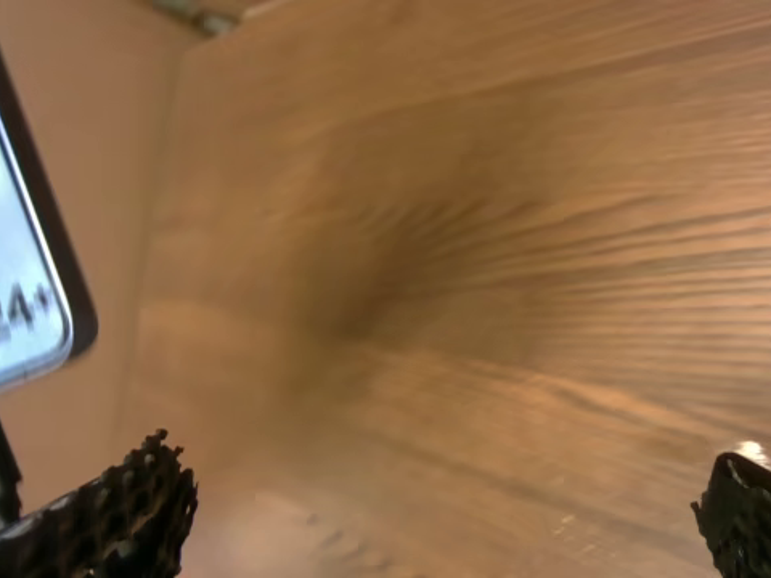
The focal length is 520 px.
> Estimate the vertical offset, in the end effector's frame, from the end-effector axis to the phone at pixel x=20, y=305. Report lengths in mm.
You'd move 20 mm up.
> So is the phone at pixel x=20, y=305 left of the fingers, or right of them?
My answer: left.
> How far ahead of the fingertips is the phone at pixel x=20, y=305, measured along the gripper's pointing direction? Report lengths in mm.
That'd be 29 mm.
